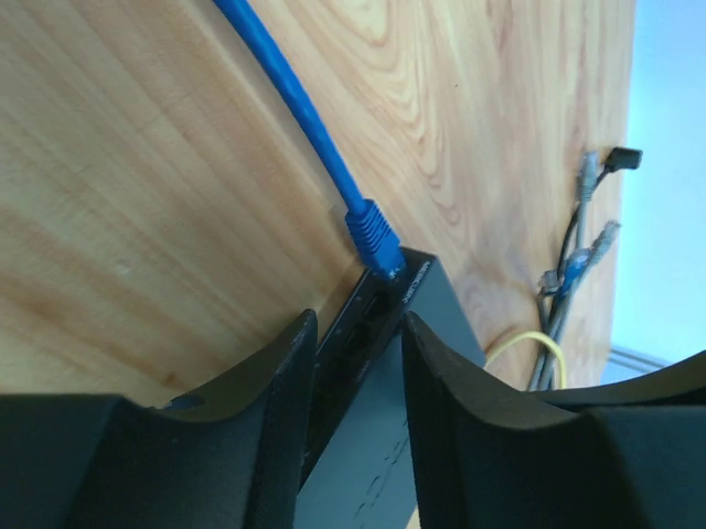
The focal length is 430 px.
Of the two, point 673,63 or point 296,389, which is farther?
point 673,63

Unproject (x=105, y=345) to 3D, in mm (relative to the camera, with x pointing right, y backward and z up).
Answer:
(-59, -99, -18)

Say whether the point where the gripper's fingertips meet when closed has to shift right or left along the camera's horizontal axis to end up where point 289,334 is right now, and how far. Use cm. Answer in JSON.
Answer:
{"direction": "left", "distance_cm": 1.9}

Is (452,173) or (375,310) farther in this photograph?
(452,173)

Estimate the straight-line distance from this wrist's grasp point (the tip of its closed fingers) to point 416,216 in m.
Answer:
0.06

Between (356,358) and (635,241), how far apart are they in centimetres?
61.5

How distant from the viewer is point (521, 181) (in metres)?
0.27

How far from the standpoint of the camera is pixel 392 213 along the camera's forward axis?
17.3 centimetres

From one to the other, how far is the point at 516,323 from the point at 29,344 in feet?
1.04

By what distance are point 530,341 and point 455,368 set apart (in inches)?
12.20

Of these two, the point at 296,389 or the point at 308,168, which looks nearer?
the point at 296,389

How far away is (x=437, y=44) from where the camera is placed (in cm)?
16.8

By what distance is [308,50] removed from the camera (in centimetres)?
12.2

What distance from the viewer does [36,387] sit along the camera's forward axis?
0.09 metres

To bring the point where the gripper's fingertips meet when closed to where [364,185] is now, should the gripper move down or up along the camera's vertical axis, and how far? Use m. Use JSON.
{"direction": "up", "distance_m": 0.050}

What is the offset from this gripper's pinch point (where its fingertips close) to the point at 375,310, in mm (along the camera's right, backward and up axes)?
(7, -7, 5)

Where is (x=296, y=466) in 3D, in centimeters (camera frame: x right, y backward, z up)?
(-1.7, -11.2, -5.2)

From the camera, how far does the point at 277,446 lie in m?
0.09

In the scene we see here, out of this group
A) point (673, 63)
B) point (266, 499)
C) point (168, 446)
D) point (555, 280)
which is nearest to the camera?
point (168, 446)

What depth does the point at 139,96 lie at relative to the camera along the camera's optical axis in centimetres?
9.2

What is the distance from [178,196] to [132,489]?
0.08 metres

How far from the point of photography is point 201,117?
103 millimetres

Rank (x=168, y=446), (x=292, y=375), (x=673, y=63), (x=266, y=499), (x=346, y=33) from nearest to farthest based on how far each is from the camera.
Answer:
(x=168, y=446), (x=266, y=499), (x=292, y=375), (x=346, y=33), (x=673, y=63)

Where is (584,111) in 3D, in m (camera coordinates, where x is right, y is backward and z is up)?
(0.176, -0.336, 0.123)

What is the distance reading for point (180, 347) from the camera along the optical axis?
0.11 m

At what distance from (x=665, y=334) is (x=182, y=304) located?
2.864 ft

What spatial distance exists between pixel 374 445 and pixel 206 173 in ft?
0.36
